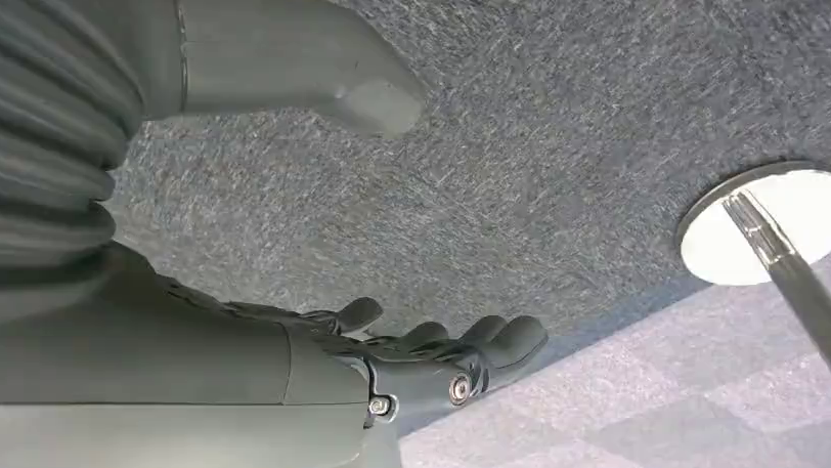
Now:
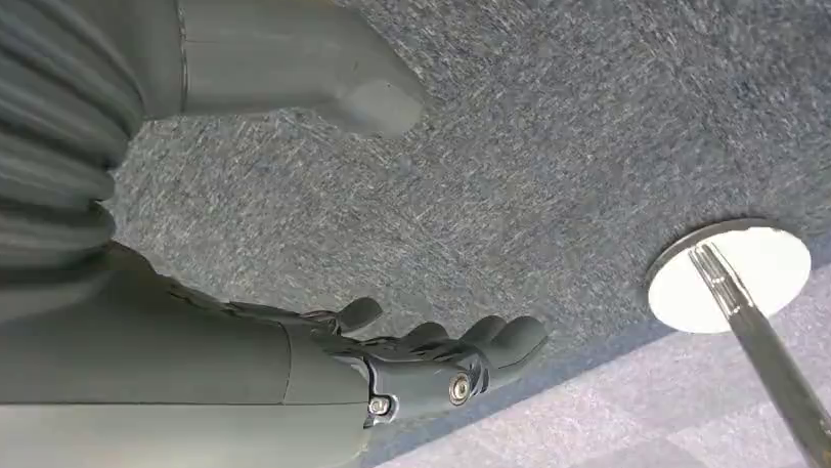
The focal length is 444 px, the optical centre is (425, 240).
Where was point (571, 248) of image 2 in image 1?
[598, 204]
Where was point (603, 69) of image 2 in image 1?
[626, 9]
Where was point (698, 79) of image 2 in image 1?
[731, 12]
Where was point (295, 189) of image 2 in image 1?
[315, 161]
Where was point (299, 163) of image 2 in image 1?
[317, 133]
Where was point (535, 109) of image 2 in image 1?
[556, 59]
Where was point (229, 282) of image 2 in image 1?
[258, 258]
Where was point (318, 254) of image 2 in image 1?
[342, 225]
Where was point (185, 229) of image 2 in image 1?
[211, 208]
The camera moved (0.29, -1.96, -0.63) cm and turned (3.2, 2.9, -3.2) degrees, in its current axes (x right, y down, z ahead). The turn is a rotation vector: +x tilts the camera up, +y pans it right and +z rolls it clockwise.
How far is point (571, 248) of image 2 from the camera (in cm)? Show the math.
Same point in image 1: (598, 204)
Lens distortion: small
Corrected for the turn = (598, 204) rotated by (-3.2, -2.9, 3.2) degrees = (573, 238)
Parallax in y = 238 - 248 = -10 px
Pixels from centre = 238 - 240 = -2 px
Depth = (focal length * move down - pixels from centre * move ahead) / parallax = (444 * (-1.96) - (-2) * (-0.63)) / (-10) = (-870.24 - 1.26) / (-10) = -871.5 / (-10) = 87.2 cm
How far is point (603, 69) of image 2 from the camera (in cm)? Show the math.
Same point in image 1: (626, 9)
Lens distortion: small
Corrected for the turn = (626, 9) rotated by (-3.2, -2.9, 3.2) degrees = (606, 54)
Parallax in y = 54 - 69 = -15 px
Pixels from centre = 54 - 240 = -186 px
Depth = (focal length * move down - pixels from centre * move ahead) / parallax = (444 * (-1.96) - (-186) * (-0.63)) / (-15) = (-870.24 - 117.18) / (-15) = -987.42 / (-15) = 65.8 cm
